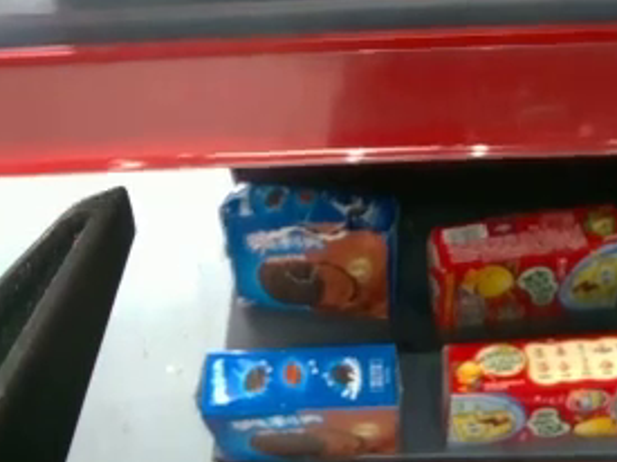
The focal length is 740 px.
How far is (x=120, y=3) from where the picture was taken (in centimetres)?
23.3

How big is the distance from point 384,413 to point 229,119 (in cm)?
30.9

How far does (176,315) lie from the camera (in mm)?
1295

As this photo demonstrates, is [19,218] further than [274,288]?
Yes

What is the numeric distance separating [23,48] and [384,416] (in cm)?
34.5

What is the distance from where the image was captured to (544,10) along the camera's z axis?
0.214 m

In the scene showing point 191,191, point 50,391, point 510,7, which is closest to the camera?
point 50,391

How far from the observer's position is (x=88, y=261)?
112 millimetres

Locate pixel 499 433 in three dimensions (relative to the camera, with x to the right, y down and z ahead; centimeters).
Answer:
(13.8, 14.7, 51.6)

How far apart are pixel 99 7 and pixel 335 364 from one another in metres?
0.321

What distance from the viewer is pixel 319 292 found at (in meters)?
0.607

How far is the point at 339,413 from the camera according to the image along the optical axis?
49.0cm

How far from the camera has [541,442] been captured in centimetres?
52.1

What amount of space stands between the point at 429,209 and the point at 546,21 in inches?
16.09

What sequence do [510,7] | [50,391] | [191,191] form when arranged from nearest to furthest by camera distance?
[50,391] < [510,7] < [191,191]

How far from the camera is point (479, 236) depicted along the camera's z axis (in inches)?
21.78

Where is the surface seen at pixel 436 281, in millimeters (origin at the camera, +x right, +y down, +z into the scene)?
(100, 40, 564)

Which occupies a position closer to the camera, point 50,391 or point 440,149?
point 50,391

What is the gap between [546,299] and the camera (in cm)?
57.5

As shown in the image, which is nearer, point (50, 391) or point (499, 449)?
point (50, 391)

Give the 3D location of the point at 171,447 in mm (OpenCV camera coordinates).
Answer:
(-212, 340, 1151)

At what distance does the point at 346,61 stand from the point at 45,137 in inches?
3.97

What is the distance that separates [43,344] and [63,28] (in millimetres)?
159
